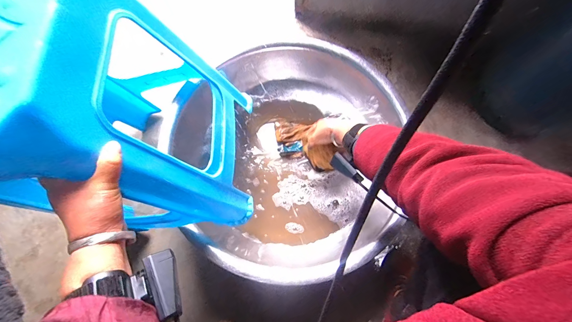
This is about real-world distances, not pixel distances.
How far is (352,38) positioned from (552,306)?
94.3cm

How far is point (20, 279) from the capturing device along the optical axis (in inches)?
24.19

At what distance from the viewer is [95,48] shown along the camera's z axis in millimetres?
291

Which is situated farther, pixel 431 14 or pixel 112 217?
pixel 431 14

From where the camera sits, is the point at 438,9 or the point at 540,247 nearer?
the point at 540,247

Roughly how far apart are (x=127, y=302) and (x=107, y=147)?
0.161 metres

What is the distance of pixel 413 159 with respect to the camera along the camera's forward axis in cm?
31.2

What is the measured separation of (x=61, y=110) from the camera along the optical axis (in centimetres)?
24.6

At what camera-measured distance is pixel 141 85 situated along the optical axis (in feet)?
2.040

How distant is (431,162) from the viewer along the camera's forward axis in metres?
0.294

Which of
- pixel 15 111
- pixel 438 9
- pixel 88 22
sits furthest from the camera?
pixel 438 9

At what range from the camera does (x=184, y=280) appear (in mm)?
622

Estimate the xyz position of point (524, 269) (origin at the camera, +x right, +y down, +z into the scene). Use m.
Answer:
(0.168, 0.076, 0.175)

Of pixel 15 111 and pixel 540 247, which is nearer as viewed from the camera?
pixel 540 247

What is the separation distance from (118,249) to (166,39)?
0.323 meters

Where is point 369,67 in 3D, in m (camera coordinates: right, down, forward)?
(0.218, -0.244, 0.652)

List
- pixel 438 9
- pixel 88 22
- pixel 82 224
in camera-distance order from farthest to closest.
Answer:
pixel 438 9, pixel 88 22, pixel 82 224

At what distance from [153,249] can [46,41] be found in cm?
54.3

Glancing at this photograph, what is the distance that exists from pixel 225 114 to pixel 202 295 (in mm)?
450

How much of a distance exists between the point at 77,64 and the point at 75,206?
5.95 inches

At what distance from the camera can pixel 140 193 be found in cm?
36.4

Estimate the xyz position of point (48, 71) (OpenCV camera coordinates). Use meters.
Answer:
(-0.226, -0.085, 0.237)

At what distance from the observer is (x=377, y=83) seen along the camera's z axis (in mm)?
648
